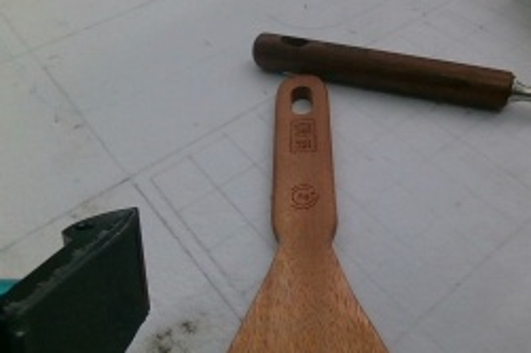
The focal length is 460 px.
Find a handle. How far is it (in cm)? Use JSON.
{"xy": [409, 75], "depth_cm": 21.7}
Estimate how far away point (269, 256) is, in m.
0.171
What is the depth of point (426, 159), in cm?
19.9
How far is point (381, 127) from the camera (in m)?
0.211
